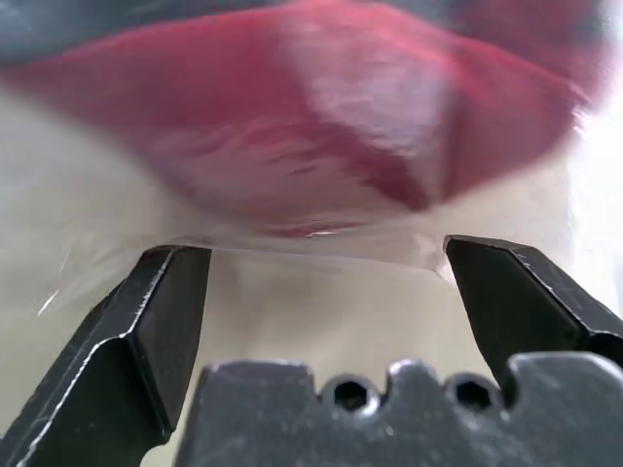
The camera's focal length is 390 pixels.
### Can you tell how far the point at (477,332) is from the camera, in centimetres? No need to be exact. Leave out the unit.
9

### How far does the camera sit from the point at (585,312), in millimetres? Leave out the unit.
62

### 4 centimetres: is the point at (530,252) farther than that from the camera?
yes

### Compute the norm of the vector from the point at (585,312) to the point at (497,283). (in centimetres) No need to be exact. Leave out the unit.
2

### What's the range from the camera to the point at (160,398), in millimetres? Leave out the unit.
65

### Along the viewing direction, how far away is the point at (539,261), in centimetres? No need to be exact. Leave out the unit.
7

